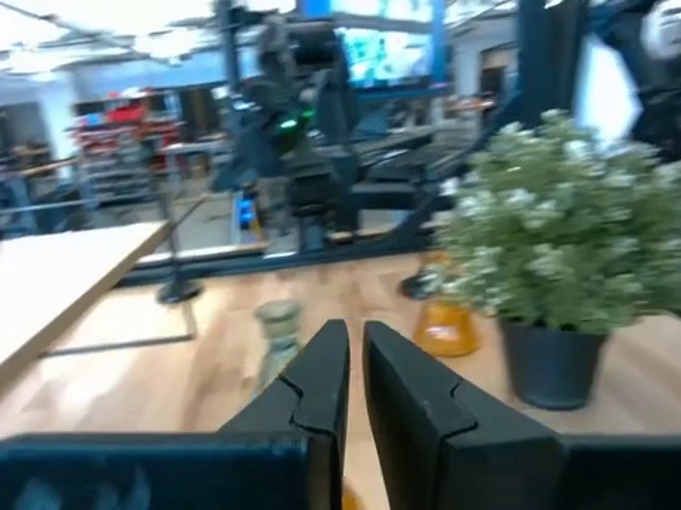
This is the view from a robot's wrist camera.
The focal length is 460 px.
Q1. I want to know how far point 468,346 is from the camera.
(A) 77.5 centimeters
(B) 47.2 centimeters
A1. B

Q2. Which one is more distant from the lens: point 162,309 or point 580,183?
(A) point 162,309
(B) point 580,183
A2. A

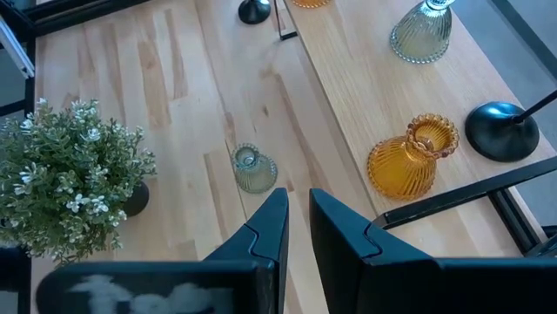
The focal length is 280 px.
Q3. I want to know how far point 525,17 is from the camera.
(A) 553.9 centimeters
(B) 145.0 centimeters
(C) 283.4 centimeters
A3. B

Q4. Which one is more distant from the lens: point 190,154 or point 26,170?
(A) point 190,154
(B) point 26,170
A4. A

